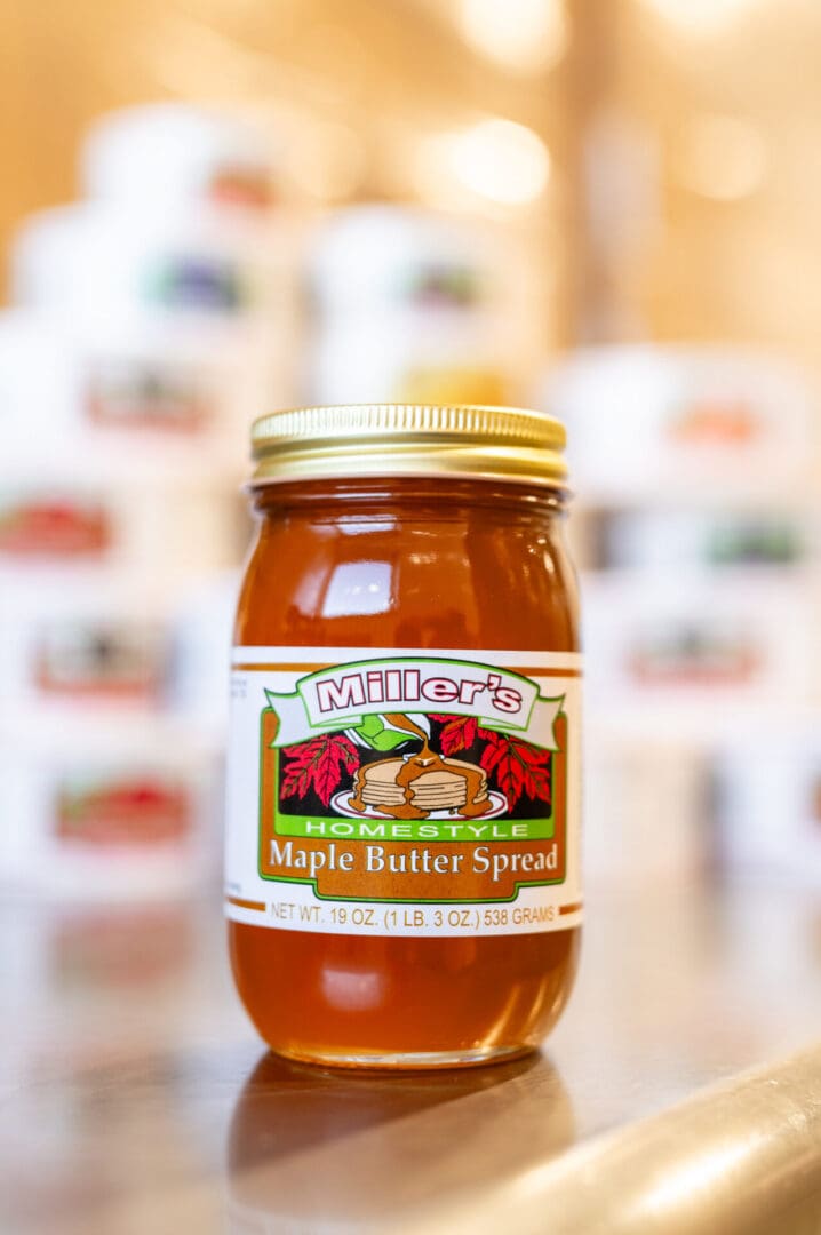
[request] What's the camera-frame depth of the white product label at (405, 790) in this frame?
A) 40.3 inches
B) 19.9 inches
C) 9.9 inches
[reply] B
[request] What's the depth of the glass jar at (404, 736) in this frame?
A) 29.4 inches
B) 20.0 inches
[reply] B
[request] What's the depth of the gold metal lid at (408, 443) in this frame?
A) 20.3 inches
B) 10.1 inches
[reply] A
